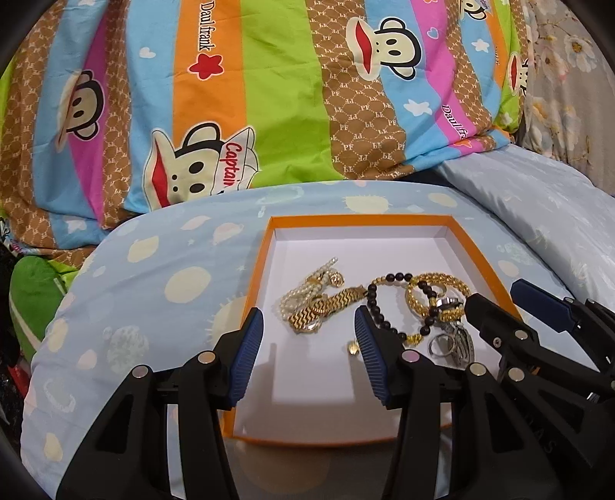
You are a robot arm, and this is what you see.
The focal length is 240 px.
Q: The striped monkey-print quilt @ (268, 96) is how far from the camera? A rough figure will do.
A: I'd say 14 inches.
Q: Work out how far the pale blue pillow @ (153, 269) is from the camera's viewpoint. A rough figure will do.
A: The camera is 9 inches from the pale blue pillow @ (153, 269).
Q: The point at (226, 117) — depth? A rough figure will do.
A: I'd estimate 14 inches.
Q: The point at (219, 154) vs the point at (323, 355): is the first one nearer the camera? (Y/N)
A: N
